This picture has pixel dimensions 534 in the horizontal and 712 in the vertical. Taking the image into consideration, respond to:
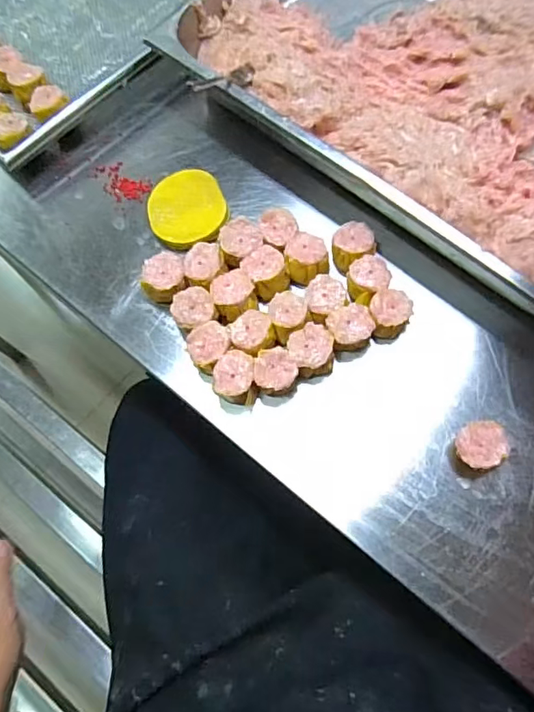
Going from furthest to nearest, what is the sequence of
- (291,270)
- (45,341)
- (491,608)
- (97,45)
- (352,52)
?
1. (45,341)
2. (97,45)
3. (352,52)
4. (291,270)
5. (491,608)

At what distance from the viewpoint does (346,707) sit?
15.13 inches

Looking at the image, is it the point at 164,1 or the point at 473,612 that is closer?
the point at 473,612

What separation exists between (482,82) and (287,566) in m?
0.499

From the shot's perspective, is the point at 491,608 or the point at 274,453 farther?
the point at 274,453

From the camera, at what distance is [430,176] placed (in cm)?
44.1

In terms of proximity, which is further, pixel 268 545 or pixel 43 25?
pixel 43 25

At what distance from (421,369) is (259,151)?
300 millimetres

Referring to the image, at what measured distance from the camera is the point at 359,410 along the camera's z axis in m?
0.591

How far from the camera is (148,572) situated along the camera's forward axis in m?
0.470

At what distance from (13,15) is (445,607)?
2.509ft

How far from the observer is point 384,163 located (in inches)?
17.86

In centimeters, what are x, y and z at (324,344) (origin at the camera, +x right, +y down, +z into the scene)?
(4.7, -0.9, 41.4)

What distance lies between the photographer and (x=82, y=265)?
49.1 cm

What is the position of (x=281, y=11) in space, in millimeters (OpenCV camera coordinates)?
(15, -369, 545)

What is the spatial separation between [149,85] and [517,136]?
386 millimetres

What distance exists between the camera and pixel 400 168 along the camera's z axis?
449mm

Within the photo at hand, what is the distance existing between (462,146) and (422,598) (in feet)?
1.264

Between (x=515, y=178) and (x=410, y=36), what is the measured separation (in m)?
0.197

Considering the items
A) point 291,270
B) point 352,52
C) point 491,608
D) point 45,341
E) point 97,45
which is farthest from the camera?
point 45,341

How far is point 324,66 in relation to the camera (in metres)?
0.504

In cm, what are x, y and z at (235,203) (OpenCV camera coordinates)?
(-3.1, -15.1, 50.6)

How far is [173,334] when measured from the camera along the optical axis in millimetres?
470
